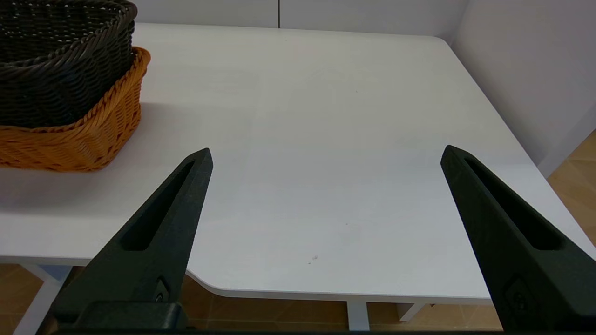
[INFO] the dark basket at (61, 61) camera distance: 278 millimetres.
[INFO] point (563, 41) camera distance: 408 millimetres.
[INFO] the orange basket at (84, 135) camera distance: 314 millimetres.
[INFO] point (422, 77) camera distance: 564 millimetres.
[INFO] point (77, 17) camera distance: 423 millimetres.
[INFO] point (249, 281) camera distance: 271 millimetres.
